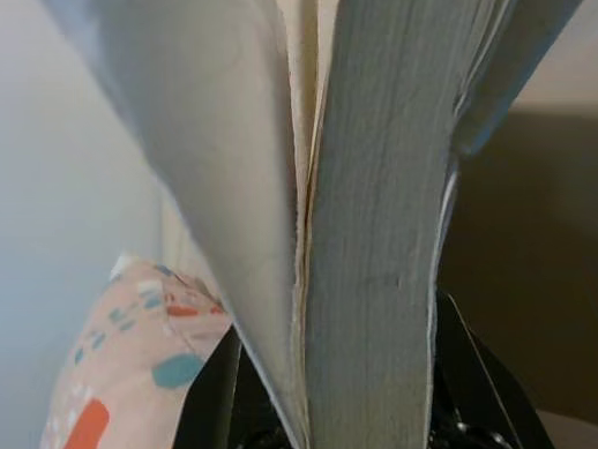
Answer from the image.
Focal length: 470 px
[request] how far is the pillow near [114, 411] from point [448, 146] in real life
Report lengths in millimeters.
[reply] Approximately 229 mm.
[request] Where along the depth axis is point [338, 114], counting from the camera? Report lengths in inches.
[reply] Estimated at 2.4 in.
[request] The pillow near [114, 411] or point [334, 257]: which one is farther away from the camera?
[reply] The pillow near [114, 411] is further.
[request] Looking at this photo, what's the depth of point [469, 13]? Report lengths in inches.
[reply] About 2.4 in from the camera.
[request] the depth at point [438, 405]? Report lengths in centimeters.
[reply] Its depth is about 6.8 cm.
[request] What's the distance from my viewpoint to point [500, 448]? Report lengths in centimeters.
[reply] Its depth is about 6.2 cm.
